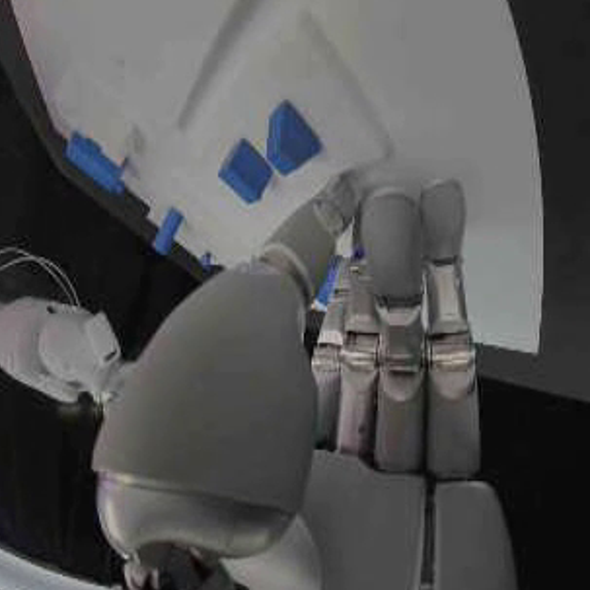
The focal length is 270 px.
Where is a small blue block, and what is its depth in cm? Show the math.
Pixel: (291, 143)
Opposite edges: (271, 119), (304, 162)
Apparent size = √((304 − 271)² + (162 − 119)²) = 54 px
True size ≈ 1.8 cm
Distance from the camera = focal length × true size ÷ apparent size = 270 × 1.8 ÷ 54 = 9.0 cm
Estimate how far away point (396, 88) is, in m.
0.073
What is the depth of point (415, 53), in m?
0.061
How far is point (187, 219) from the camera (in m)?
0.248
